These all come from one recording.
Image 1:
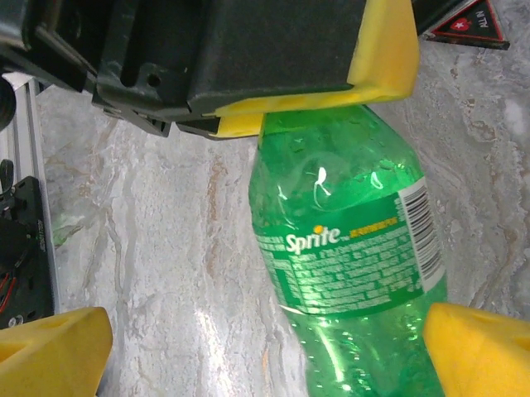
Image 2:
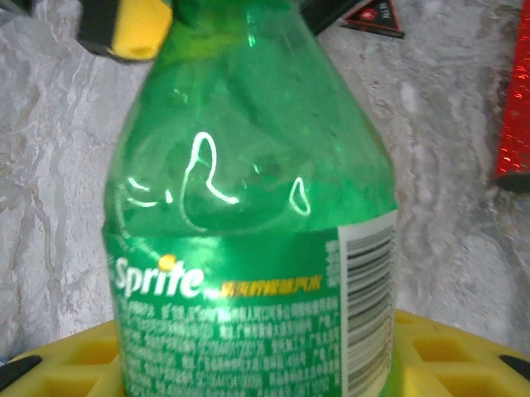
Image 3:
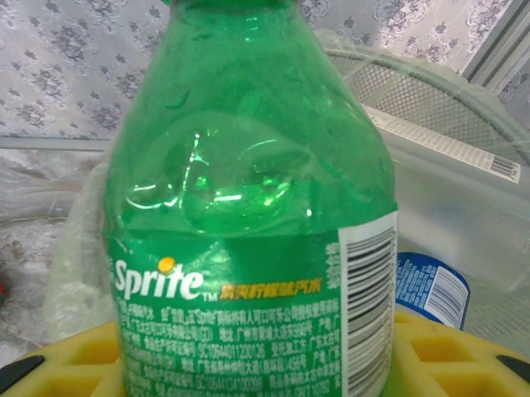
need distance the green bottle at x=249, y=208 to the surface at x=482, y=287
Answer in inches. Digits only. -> 7.5
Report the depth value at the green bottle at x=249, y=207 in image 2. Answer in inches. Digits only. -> 2.1
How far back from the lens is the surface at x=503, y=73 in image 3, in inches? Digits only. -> 16.2
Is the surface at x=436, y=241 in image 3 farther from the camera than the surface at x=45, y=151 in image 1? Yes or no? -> no
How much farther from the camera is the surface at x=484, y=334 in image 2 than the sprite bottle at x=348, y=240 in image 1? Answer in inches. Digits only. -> 5.5
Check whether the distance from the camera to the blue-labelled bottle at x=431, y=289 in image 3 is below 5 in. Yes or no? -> no
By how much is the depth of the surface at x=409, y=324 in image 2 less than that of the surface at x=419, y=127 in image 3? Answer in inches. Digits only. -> 4.7
